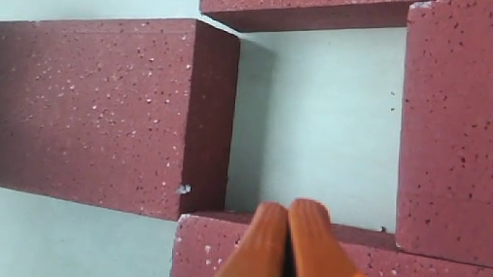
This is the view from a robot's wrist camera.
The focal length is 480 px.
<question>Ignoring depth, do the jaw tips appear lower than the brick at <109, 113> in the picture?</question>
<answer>Yes.</answer>
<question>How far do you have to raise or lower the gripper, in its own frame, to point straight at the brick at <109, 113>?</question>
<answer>4 cm down.</answer>
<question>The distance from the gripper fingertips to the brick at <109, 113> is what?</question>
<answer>About 22 cm.</answer>
